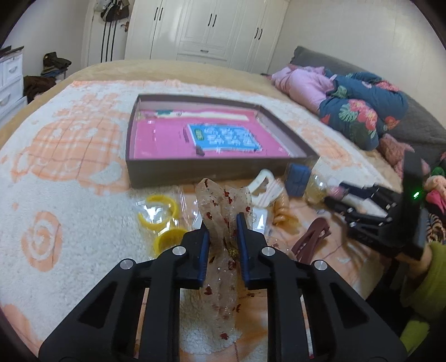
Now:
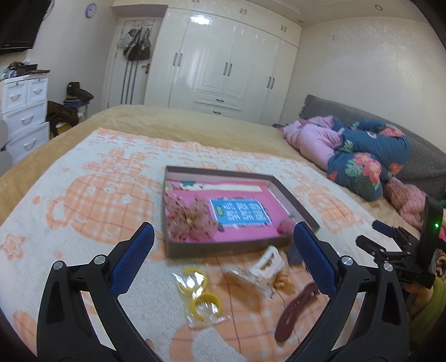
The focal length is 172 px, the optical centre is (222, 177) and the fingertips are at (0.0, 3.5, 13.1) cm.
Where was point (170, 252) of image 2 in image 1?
[133, 179]
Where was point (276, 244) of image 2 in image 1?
[271, 168]
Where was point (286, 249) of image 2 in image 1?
[283, 178]
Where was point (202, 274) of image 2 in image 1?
[171, 201]
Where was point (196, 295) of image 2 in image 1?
[161, 232]
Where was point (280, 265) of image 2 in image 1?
[278, 191]
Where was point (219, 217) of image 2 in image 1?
[198, 141]
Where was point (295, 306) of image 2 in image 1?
[302, 249]
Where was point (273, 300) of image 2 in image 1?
[272, 239]
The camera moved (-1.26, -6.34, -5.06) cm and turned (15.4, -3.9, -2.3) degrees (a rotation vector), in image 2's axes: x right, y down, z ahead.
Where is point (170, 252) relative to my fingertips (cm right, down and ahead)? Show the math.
Match in image 1: (133, 179)
Lens distortion: too large to triangulate
Depth by eye ≈ 21.5 cm
Right of the camera ≈ -7.3 cm
Down from the camera ≈ 10.5 cm
Offset = (right, down, depth) - fingertips = (-7.3, 10.5, 21.5) - (0.0, 3.5, 13.1) = (-7.3, 7.0, 8.4) cm
Would closing now pinch that exact spot? no
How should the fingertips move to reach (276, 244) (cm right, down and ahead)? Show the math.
Match in image 1: (271, 168)
Lens distortion: too large to triangulate
Depth by eye ≈ 27.9 cm
Right of the camera ≈ 9.6 cm
Down from the camera ≈ 11.9 cm
Offset = (right, down, depth) - fingertips = (9.6, 11.9, 27.9) - (0.0, 3.5, 13.1) = (9.6, 8.4, 14.8) cm
Would closing now pinch that exact spot? no
